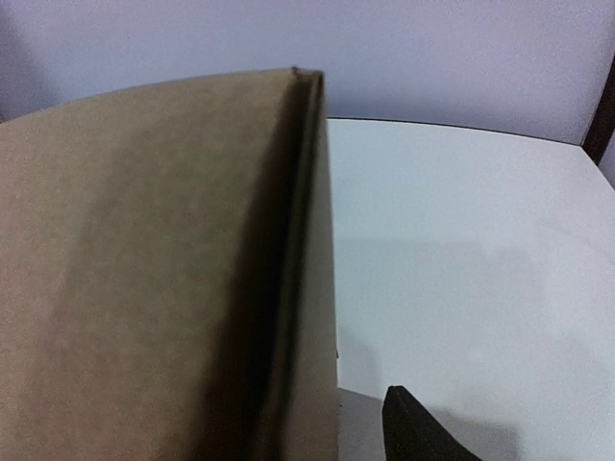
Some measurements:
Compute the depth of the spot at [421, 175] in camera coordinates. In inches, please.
Its depth is about 12.2 in.
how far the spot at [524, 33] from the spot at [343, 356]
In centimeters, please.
That's roughly 43.4 cm.
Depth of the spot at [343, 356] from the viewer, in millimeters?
It's about 194 mm away.
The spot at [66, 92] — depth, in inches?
Somewhere near 18.3 in.
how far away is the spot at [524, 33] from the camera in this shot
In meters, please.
It's 0.299 m away.
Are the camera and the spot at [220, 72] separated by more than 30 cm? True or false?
True.
